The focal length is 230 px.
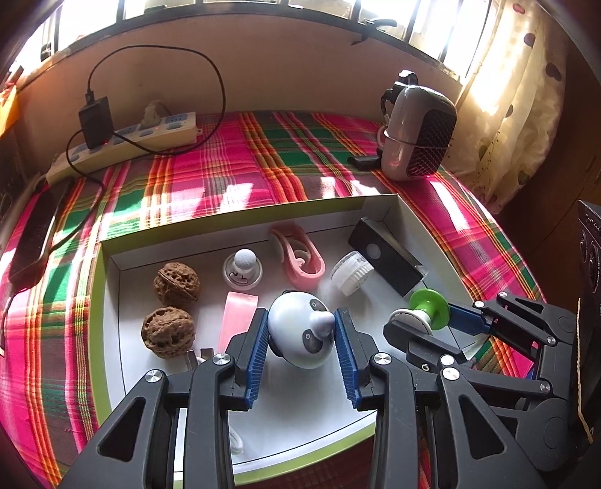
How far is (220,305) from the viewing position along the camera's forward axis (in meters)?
0.14

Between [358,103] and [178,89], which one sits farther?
[358,103]

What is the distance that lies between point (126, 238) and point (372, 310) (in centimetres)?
17.7

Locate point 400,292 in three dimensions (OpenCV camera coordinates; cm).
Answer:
(7.8, 2.9, 16.6)

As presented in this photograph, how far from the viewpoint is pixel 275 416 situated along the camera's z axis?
0.11 meters

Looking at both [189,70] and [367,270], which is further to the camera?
[189,70]

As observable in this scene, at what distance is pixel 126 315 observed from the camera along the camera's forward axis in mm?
119

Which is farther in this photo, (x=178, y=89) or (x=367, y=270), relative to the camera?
(x=178, y=89)

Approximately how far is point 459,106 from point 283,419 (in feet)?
2.60

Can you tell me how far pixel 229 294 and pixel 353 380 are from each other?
0.08 metres

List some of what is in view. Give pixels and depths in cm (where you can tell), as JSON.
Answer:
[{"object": "white jar", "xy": [350, 269], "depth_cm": 14.4}, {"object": "phone", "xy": [35, 233]}, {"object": "round white panda-faced toy", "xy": [301, 331], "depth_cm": 10.8}, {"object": "spool", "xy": [424, 312], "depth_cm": 12.7}, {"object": "pink clip", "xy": [298, 256], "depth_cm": 15.6}, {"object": "shallow green-edged box", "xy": [95, 300]}]

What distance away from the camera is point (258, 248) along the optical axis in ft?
0.56

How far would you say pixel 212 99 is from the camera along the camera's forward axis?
0.32 meters

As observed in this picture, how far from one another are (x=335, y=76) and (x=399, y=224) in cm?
35.4

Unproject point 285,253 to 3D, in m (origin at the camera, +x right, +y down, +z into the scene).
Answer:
(-0.010, -0.002, 0.156)

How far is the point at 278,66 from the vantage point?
30.6cm

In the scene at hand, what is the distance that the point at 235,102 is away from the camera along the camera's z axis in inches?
13.28

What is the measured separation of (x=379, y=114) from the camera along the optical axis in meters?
0.45
